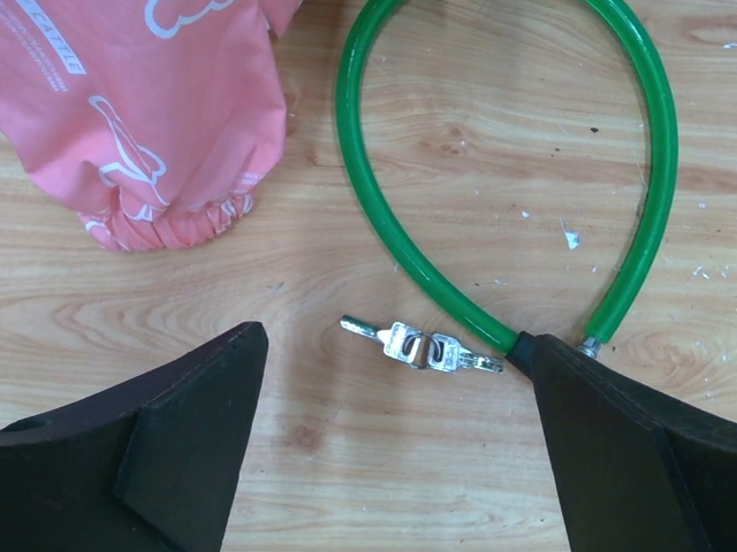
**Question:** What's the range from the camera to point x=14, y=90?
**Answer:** around 168 mm

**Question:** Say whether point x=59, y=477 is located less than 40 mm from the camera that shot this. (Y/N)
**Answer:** N

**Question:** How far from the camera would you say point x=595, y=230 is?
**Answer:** around 263 mm

